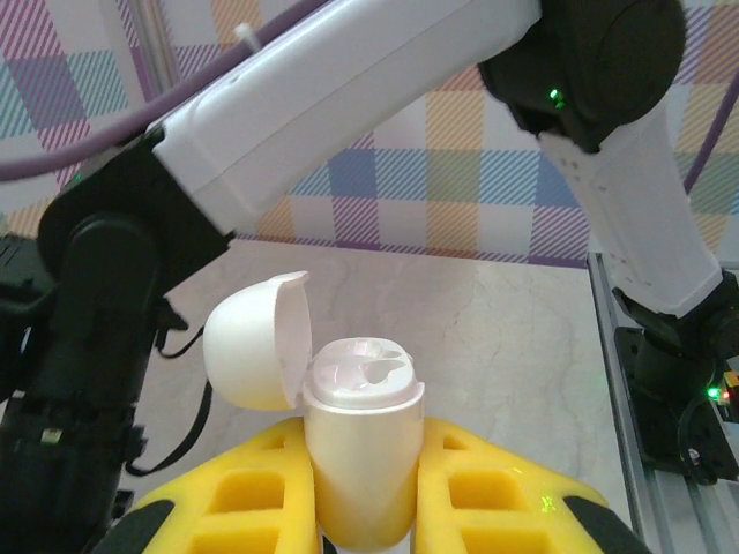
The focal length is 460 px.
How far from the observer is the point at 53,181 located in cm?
64.8

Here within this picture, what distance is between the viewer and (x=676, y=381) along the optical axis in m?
0.416

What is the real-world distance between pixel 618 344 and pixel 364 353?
532 mm

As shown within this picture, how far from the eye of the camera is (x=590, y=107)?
8.71 inches

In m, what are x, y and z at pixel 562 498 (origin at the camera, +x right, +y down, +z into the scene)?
(0.027, 0.030, 0.060)

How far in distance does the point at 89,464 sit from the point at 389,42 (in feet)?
0.767

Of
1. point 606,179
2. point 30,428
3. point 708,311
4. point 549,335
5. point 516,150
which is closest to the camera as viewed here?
point 30,428

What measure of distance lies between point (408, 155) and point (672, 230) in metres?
0.494

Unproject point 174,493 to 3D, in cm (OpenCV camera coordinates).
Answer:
(-2.6, 3.0, 6.2)

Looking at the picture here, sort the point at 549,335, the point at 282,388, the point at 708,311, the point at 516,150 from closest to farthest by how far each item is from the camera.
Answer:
the point at 282,388 → the point at 708,311 → the point at 549,335 → the point at 516,150

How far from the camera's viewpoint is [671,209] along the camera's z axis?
0.299 meters

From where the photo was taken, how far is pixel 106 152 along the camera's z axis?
7.65 inches

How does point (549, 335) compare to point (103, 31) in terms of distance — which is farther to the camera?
point (103, 31)

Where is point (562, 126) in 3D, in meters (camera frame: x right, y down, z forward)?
(0.119, -0.090, 0.268)

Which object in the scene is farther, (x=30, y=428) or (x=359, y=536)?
(x=30, y=428)

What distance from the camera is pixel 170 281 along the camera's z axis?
0.201 metres

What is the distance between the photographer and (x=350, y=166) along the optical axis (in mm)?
795

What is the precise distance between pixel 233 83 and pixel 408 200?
620mm

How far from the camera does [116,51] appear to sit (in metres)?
0.727

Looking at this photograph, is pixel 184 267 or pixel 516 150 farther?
pixel 516 150

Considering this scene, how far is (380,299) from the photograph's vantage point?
0.652 m

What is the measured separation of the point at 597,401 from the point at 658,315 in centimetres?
12.5

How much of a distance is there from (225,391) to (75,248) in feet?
0.448
